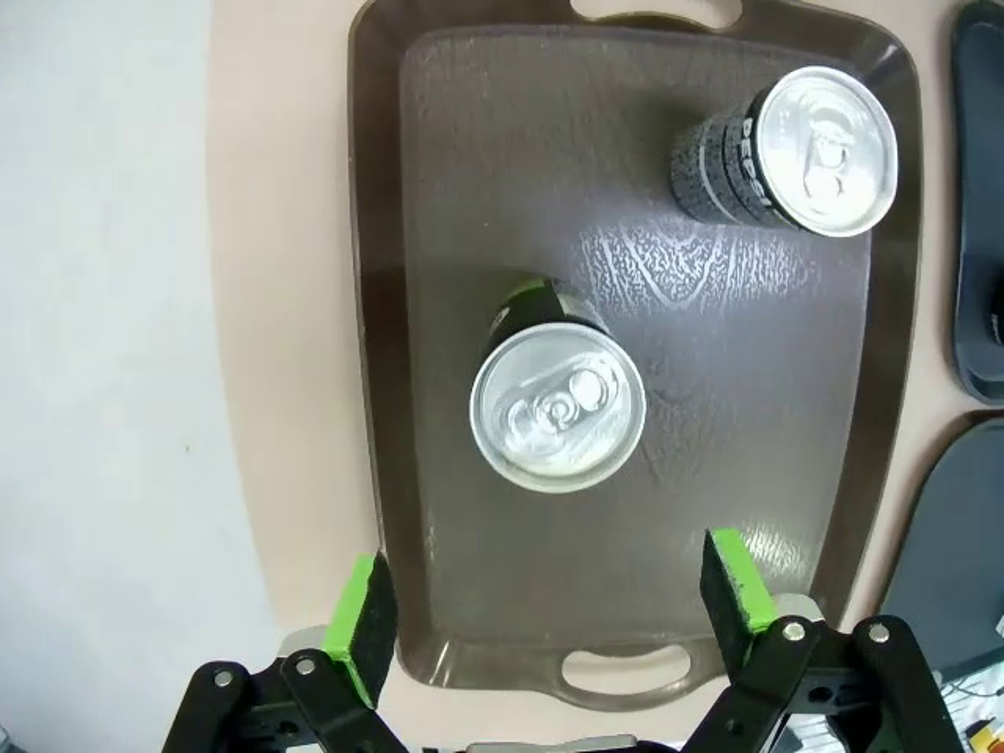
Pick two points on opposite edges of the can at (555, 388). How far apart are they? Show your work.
Physical span: about 5.1 cm
Edges: (478, 446), (617, 343)
Span in the image = sqrt((617 - 478)^2 + (446 - 343)^2) = 173 px
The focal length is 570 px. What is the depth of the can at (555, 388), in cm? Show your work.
Depth = focal length * physical span / span in the image = 570 * 5.1 / 173 = 16.8 cm
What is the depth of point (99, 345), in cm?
32.8
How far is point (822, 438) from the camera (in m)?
0.294
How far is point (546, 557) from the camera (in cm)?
32.2
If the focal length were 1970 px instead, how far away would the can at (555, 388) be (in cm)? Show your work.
Depth = focal length * physical span / span in the image = 1970 * 5.1 / 173 = 58.1 cm
